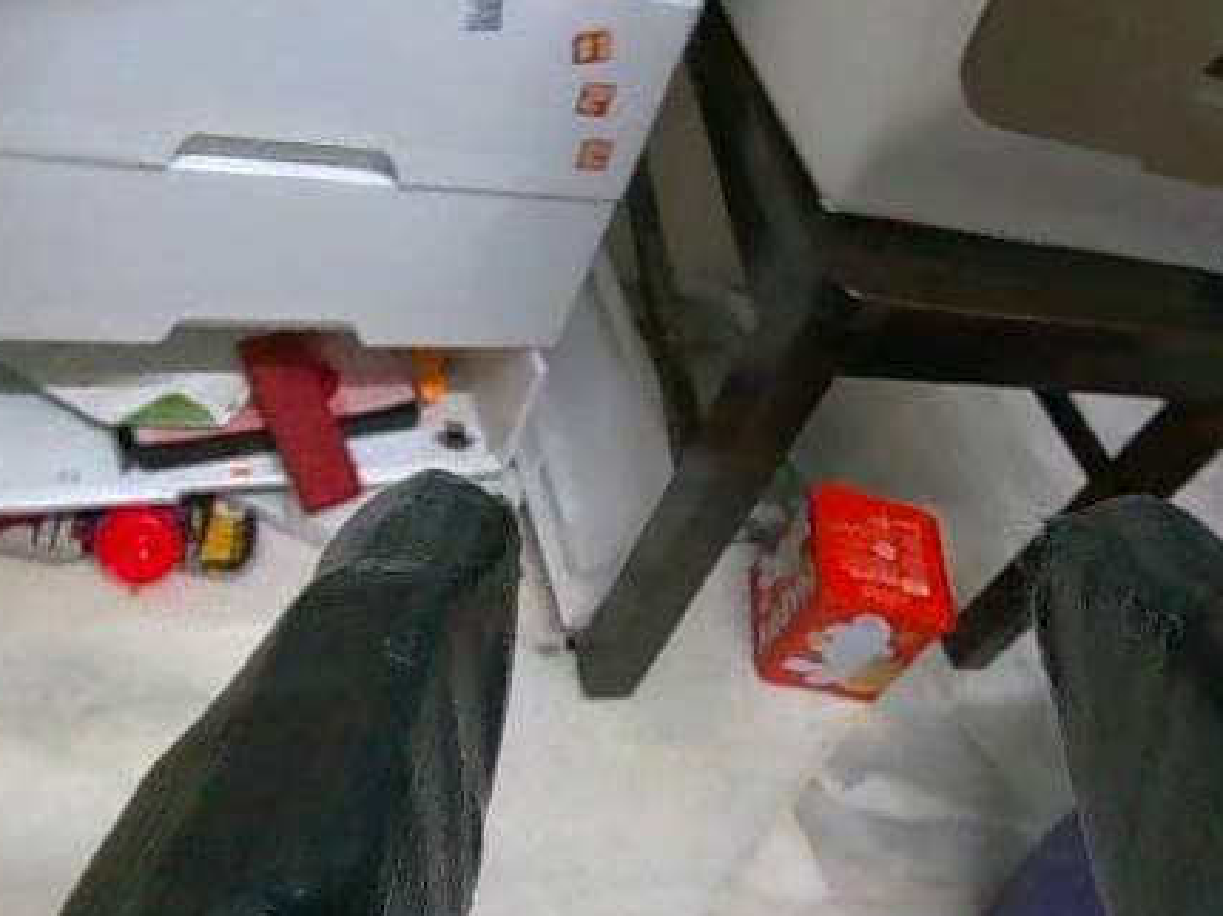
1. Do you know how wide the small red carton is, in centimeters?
16.6 cm
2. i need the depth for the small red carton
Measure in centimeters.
87.1 cm
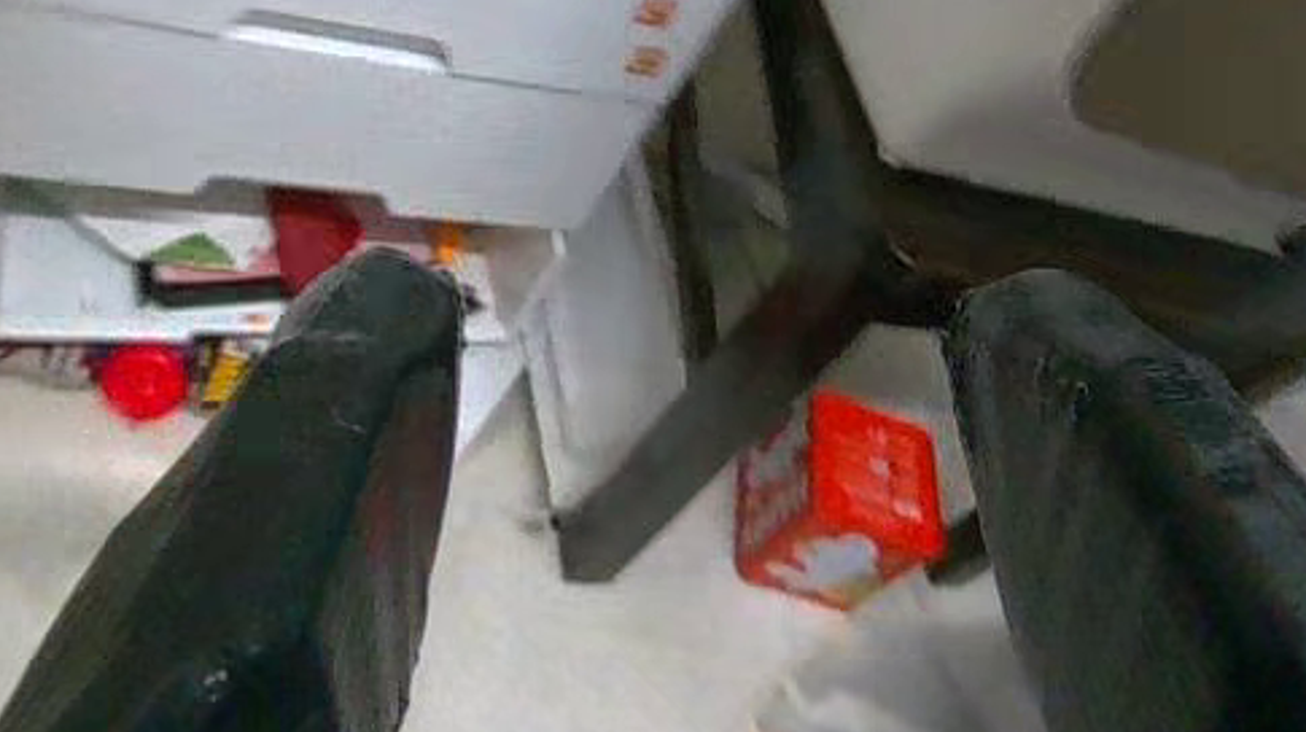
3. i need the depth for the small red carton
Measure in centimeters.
81.6 cm
